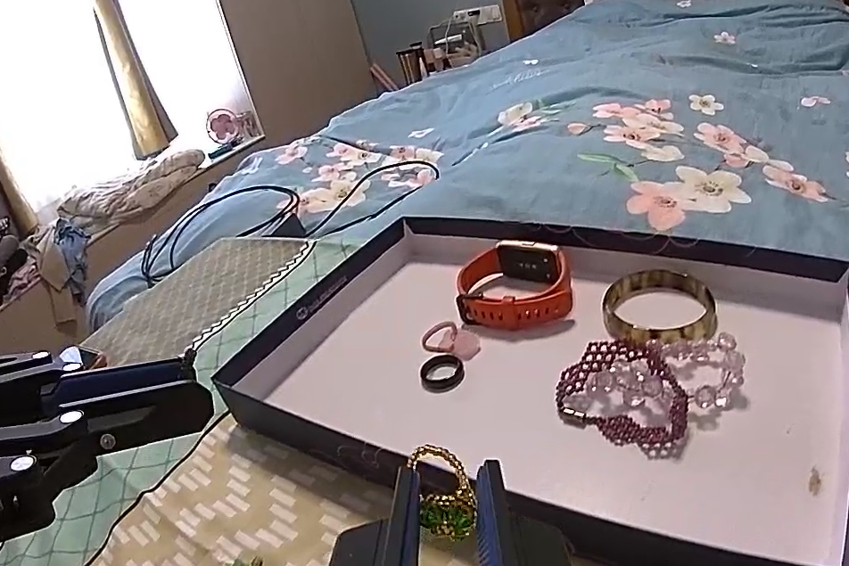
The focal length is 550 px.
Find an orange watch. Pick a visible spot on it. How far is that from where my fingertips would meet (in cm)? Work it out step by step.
Where the fingertips would meet: pixel (448, 500), depth ≈ 12.9 cm
Orange watch: pixel (517, 260), depth ≈ 33.0 cm
Ahead = object depth - fingertip depth = 33.0 - 12.9 = 20.1 cm
Right of the fingertips ≈ 4.4 cm
Down from the fingertips ≈ -9.0 cm
Distance = sqrt(ahead^2 + right^2 + down^2) = sqrt(20.1^2 + 4.4^2 + (-9.0)^2) = 22.5 cm
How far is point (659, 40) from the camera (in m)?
1.244
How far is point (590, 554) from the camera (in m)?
0.179
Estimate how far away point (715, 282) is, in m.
0.280
